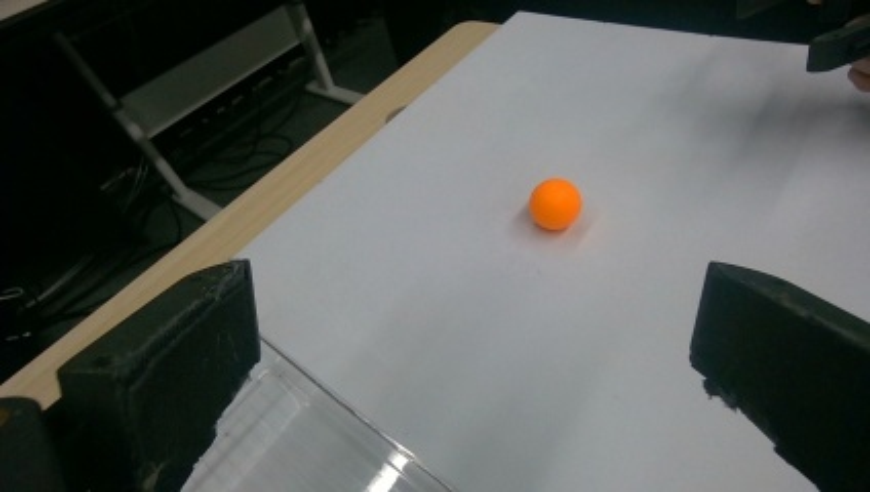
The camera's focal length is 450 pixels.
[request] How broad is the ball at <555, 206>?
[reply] 0.040 m or so.
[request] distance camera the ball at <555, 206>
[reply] 0.339 m.
